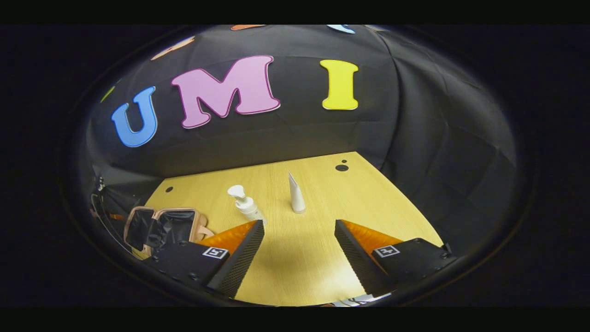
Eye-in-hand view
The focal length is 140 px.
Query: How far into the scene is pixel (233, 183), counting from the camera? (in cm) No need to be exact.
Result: 53 cm
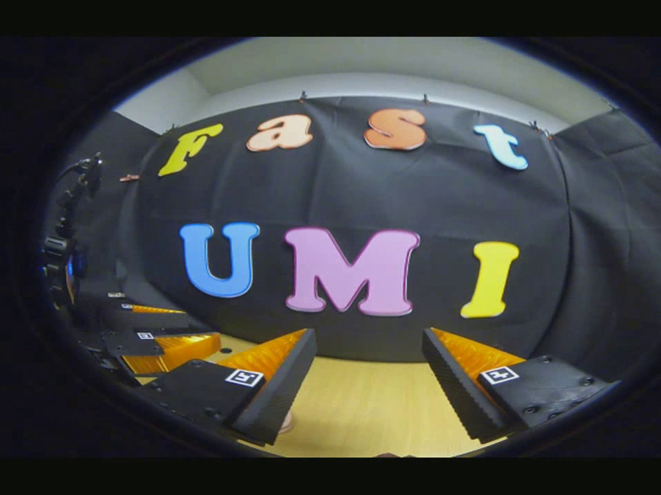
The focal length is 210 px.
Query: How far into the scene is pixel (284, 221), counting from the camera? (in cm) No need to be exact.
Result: 55 cm
